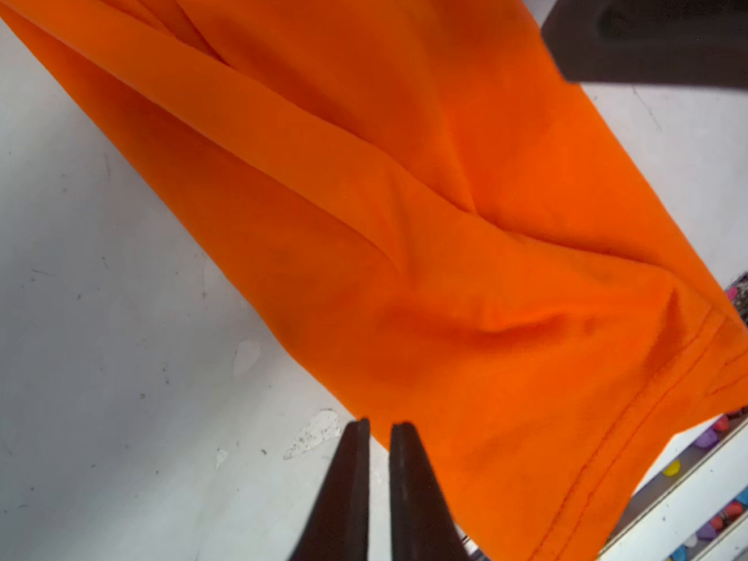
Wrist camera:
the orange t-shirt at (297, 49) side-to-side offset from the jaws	left by 4cm
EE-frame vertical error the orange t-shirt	up by 8cm
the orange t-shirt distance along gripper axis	11cm
